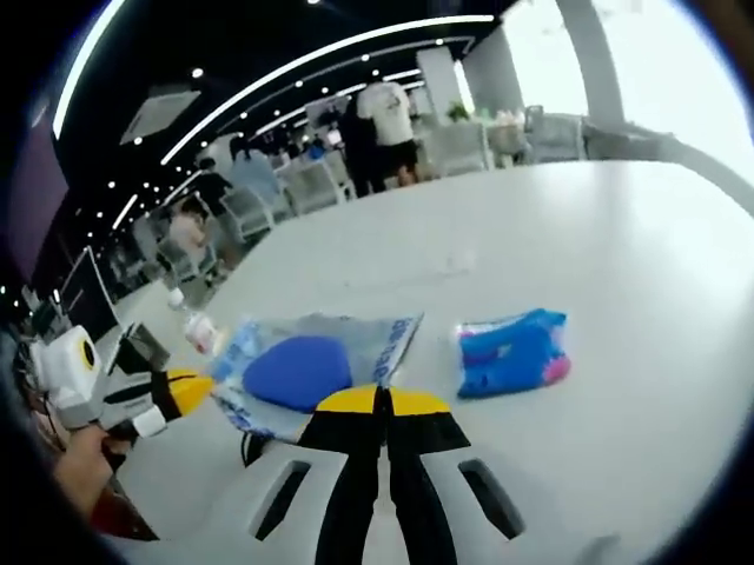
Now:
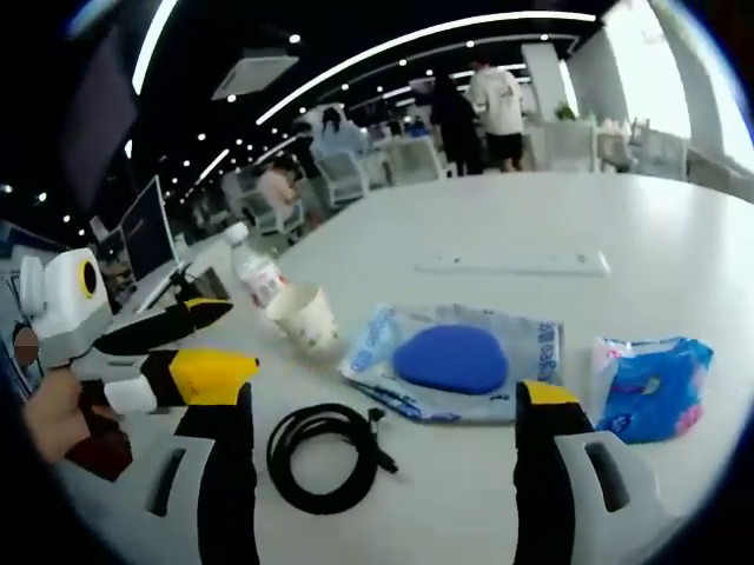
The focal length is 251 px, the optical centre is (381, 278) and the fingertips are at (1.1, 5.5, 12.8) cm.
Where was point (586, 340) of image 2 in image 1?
[446, 329]
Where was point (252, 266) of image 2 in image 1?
[193, 322]
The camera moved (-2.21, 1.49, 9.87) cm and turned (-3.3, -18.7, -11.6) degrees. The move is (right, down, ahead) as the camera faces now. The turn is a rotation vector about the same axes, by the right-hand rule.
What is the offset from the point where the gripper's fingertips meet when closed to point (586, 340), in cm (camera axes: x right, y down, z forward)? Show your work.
Match in image 1: (446, 329)
Lens distortion: too large to triangulate
Depth by eye: about 17.9 cm
Right of the camera: about 20.1 cm
Down from the camera: about 6.2 cm
From the fingertips = (right, down, depth) - fingertips = (20.1, 6.2, 17.9) - (1.1, 5.5, 12.8) = (19.0, 0.7, 5.1) cm
Is that point where the fingertips would close? no
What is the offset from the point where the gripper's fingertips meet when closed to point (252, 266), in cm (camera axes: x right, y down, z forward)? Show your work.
Match in image 1: (193, 322)
Lens distortion: too large to triangulate
Depth by eye: about 28.5 cm
Right of the camera: about -16.2 cm
Down from the camera: about -1.5 cm
From the fingertips = (right, down, depth) - fingertips = (-16.2, -1.5, 28.5) - (1.1, 5.5, 12.8) = (-17.3, -7.0, 15.7) cm
Is that point where the fingertips would close? no
